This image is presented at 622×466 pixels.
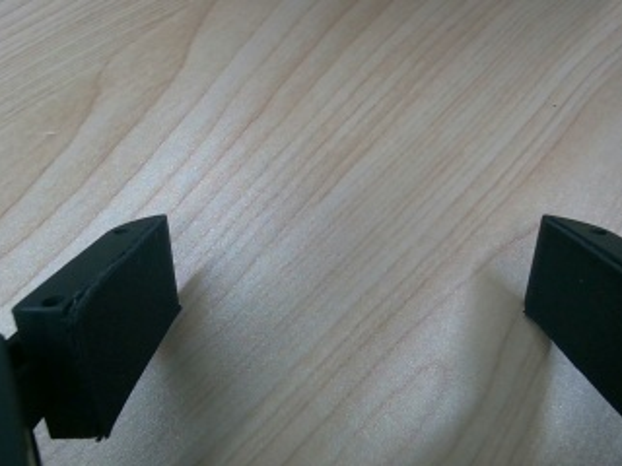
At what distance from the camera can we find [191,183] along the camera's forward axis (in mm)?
122

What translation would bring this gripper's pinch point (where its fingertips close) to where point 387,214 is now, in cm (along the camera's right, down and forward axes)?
(1.0, -1.3, 0.4)

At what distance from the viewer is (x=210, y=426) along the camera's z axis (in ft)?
0.320

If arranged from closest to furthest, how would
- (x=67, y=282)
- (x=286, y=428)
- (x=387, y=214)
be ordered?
1. (x=67, y=282)
2. (x=286, y=428)
3. (x=387, y=214)

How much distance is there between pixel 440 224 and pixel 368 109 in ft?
0.142

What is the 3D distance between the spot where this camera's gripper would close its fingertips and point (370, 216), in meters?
0.014

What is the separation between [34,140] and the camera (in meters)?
0.129

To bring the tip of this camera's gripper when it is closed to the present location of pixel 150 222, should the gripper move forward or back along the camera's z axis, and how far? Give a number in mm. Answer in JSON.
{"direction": "back", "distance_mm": 25}

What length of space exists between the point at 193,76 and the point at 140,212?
5.0cm

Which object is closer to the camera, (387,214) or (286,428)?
(286,428)

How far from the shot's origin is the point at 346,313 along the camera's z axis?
0.351 ft

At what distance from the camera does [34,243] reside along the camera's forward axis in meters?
0.116

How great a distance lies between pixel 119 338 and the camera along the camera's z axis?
72 mm

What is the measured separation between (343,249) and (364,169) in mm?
26

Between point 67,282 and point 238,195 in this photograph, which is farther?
point 238,195

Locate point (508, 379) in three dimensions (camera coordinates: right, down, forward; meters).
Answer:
(0.047, 0.035, 0.100)

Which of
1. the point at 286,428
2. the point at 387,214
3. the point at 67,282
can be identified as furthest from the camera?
the point at 387,214

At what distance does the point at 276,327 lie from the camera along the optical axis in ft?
0.348

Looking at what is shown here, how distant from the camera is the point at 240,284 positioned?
0.111 meters

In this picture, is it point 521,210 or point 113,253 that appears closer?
point 113,253

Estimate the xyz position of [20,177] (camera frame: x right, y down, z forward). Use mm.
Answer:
(-85, -16, 124)

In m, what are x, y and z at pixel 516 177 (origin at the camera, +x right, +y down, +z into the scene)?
(0.059, -0.016, 0.120)

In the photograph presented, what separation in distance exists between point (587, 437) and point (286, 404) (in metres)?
0.070

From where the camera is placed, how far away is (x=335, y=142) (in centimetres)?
12.7

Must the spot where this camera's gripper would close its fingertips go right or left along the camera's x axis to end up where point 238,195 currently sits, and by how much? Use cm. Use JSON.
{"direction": "left", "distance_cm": 3.2}

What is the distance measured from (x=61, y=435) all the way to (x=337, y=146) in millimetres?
96
